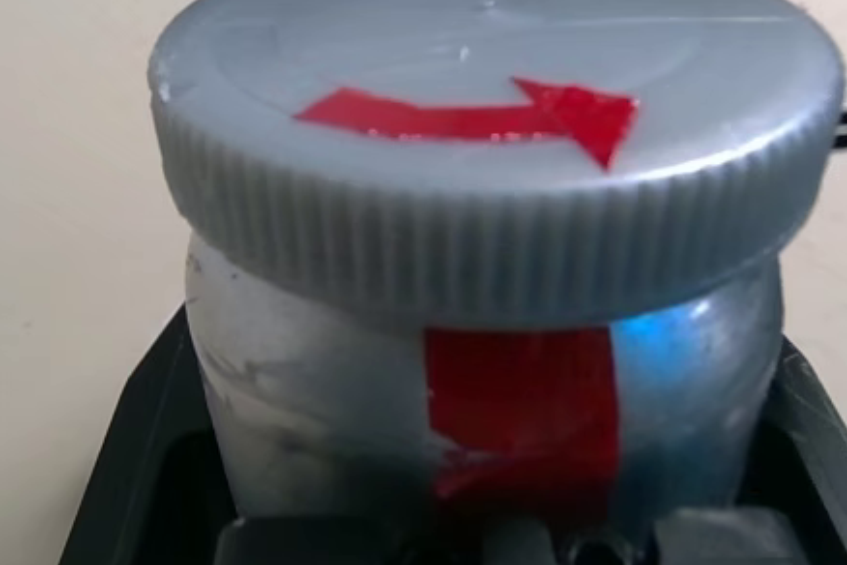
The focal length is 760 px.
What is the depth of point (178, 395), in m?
0.084
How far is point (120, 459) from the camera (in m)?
0.077
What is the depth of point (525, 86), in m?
0.066
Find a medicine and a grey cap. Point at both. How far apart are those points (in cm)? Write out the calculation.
Medicine: at (496, 182), depth ≈ 5.5 cm
Grey cap: at (496, 231), depth ≈ 5.6 cm
Difference in the image plane ≈ 0.3 cm
Depth difference = 5.6 - 5.5 = 0.1 cm
Distance = √(difference in the image plane² + depth difference²) = √(0.3² + 0.1²) = 0.3 cm
